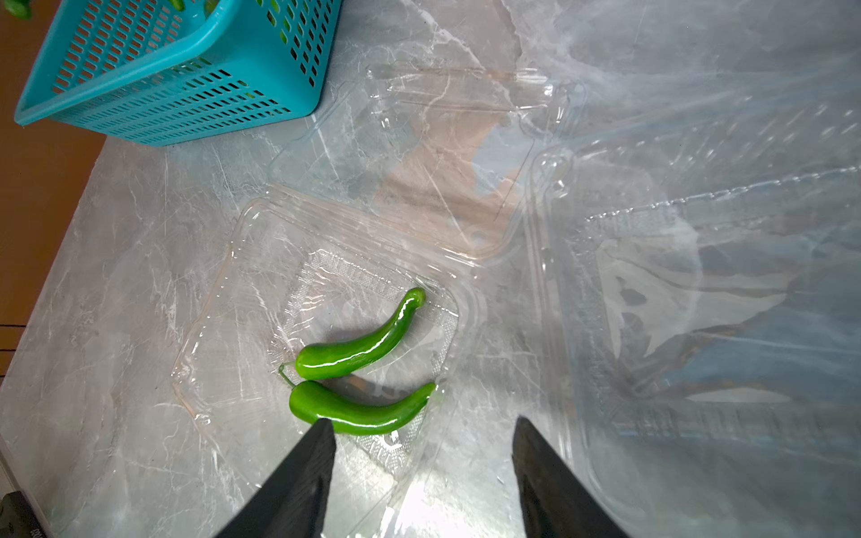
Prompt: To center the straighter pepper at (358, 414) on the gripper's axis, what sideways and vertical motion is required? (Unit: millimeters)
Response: It's 40 mm left and 73 mm down in the gripper's frame.

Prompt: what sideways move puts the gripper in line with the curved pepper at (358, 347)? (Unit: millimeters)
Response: Looks like 41 mm left.

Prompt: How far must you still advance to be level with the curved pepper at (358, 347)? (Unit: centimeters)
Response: Around 8.8 cm forward.

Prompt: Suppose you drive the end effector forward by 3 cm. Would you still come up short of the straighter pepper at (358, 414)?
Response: yes

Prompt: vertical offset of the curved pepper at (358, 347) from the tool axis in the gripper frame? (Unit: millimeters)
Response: The gripper's vertical error to the curved pepper at (358, 347), expressed in its own frame, is 44 mm down.

